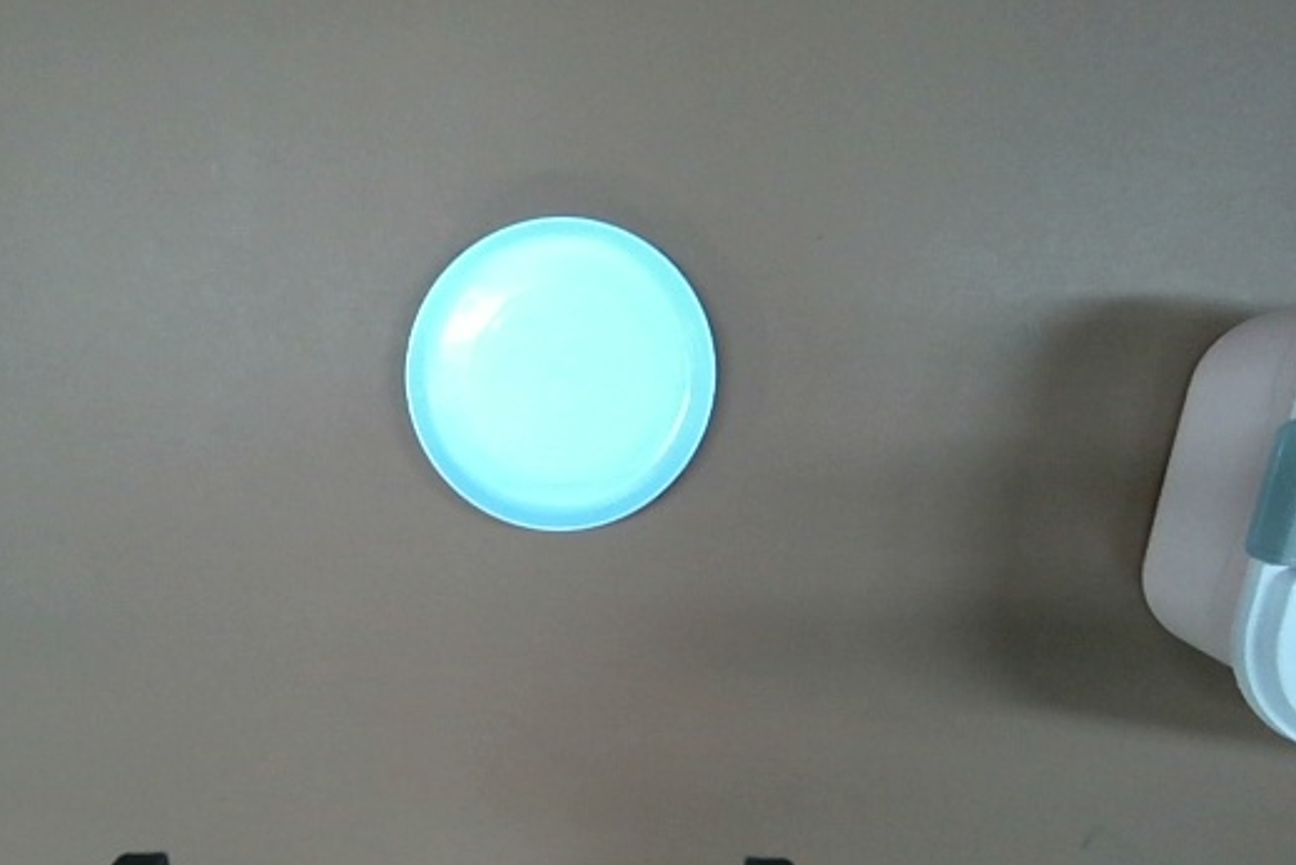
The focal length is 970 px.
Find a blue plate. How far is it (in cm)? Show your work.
Location: (562, 342)
Opposite edges: (560, 218), (560, 529)
Apparent size = 529 - 218 = 311 px
Physical size ≈ 18.6 cm
Distance = focal length * physical size / apparent size = 970 * 18.6 / 311 = 58.0 cm
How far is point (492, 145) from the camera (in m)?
0.576
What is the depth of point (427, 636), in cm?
63.3
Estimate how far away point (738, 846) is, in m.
0.641
